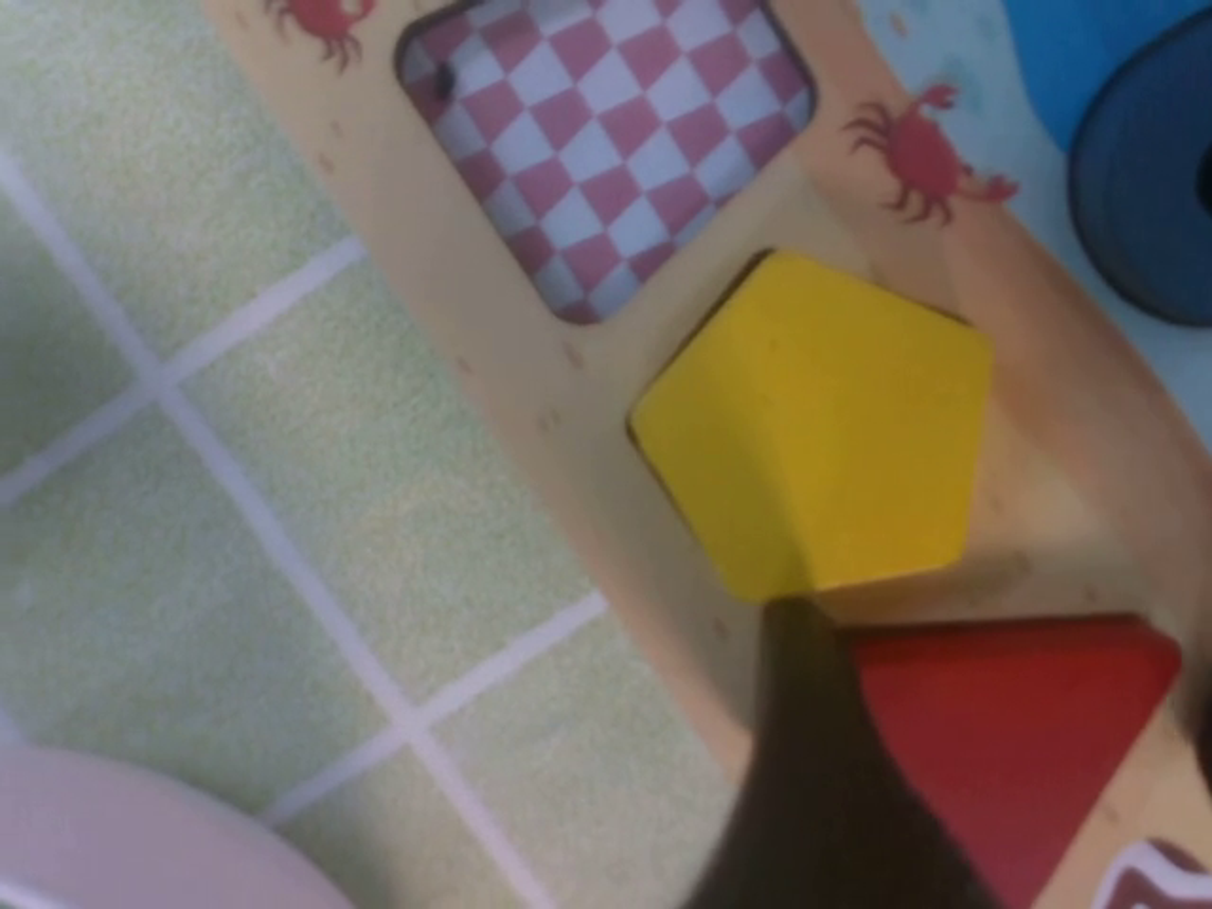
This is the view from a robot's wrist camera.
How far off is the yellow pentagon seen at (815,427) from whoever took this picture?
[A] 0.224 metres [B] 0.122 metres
B
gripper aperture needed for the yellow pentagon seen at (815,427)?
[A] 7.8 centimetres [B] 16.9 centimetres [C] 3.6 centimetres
C
